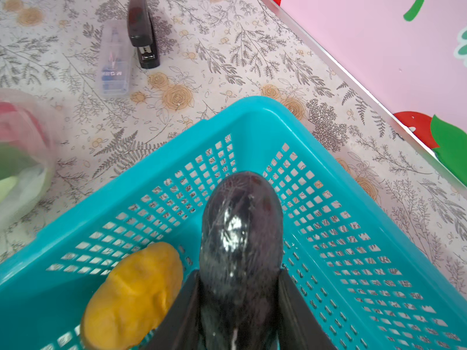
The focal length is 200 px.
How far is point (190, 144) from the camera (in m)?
0.159
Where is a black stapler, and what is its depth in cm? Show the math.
Location: (144, 39)
Opposite edges: (128, 36), (154, 31)
Apparent size = √((154 − 128)² + (36 − 31)²) = 26 px
Actual size ≈ 3.5 cm
Distance from the camera = focal length × actual size ÷ apparent size = 200 × 3.5 ÷ 26 = 26.9 cm
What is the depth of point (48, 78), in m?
0.288
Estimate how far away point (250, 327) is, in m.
0.073
